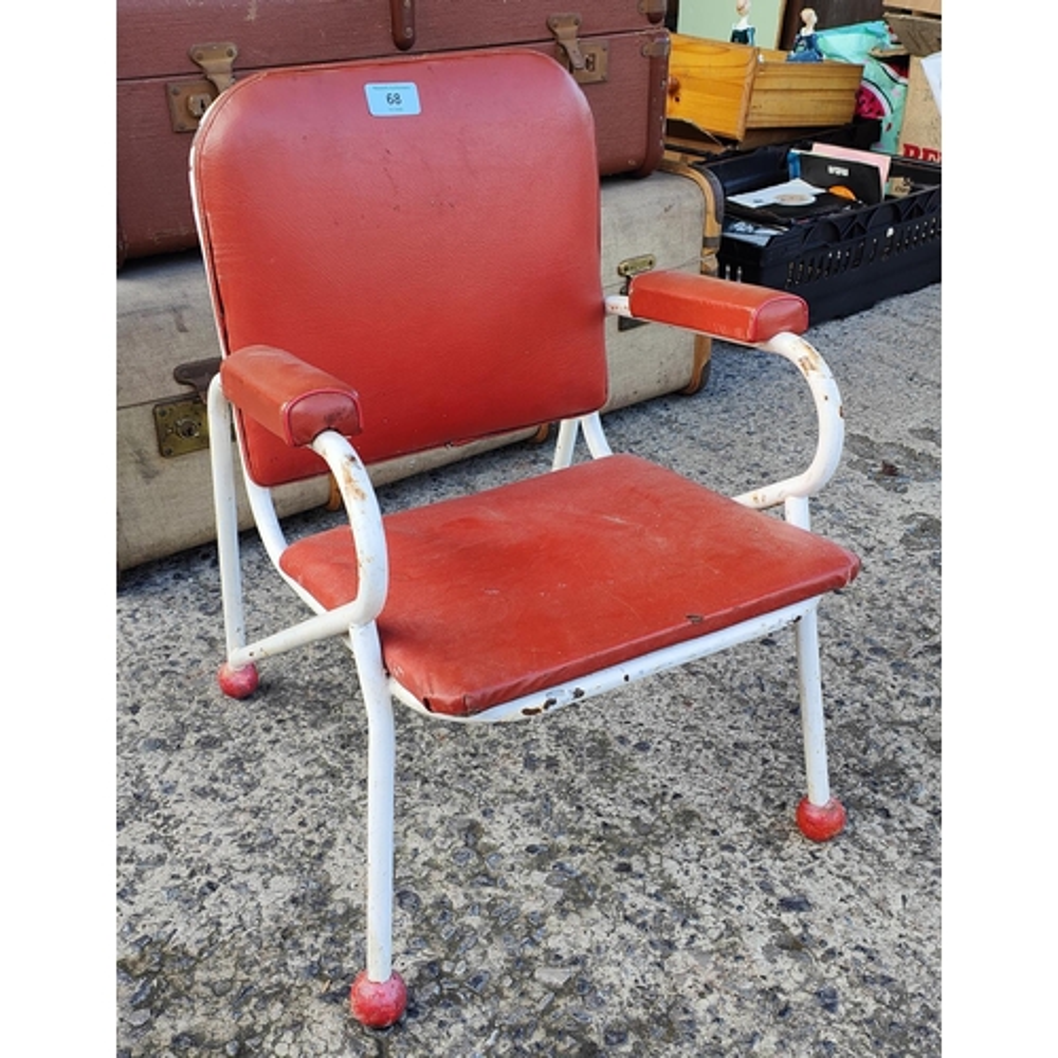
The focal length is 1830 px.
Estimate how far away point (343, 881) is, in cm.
133.8
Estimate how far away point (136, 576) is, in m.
1.702
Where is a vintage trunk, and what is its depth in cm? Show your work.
Pixel: (193, 354)
Opposite edges: (117, 439), (714, 261)
Span in pixels = sqrt((714 - 117)**2 + (439 - 261)**2) = 623 px
Real span ~ 56.6 cm
Distance from the camera = focal length * real span / span in pixels = 1830 * 56.6 / 623 = 166.3 cm
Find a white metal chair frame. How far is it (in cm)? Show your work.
Pixel: (532, 703)
Opposite edges: (227, 659), (817, 602)
Span in pixels = sqrt((817 - 227)**2 + (659 - 602)**2) = 593 px
Real span ~ 38.6 cm
Distance from the camera = focal length * real span / span in pixels = 1830 * 38.6 / 593 = 119.1 cm
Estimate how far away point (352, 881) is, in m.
1.338
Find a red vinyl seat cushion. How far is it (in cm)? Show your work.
Pixel: (566, 578)
Opposite edges: (329, 608), (849, 553)
Span in pixels = sqrt((849 - 329)**2 + (608 - 553)**2) = 523 px
Real span ~ 34.7 cm
Distance from the camera = focal length * real span / span in pixels = 1830 * 34.7 / 523 = 121.4 cm
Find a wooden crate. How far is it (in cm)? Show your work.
Pixel: (756, 89)
Opposite edges: (669, 81), (855, 98)
Span in pixels = sqrt((855 - 669)**2 + (98 - 81)**2) = 187 px
Real span ~ 25.5 cm
Distance from the camera = focal length * real span / span in pixels = 1830 * 25.5 / 187 = 249.5 cm
